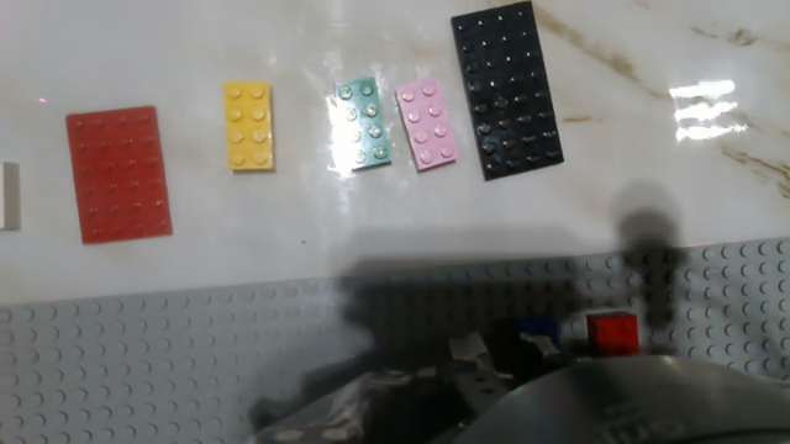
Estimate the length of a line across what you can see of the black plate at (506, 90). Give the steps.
Physical size ≈ 3.3 cm
Edge pixels: (466, 99), (547, 82)
Size in the image = sqrt((547 - 466)^2 + (99 - 82)^2) = 83 px
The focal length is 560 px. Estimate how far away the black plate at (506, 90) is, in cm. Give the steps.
Distance from the camera = focal length * physical size / size in the image = 560 * 3.3 / 83 = 22.3 cm
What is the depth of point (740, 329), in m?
0.23
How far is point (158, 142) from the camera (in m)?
0.21
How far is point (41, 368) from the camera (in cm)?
20.7
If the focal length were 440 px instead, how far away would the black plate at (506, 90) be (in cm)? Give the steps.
Distance from the camera = focal length * physical size / size in the image = 440 * 3.3 / 83 = 17.5 cm
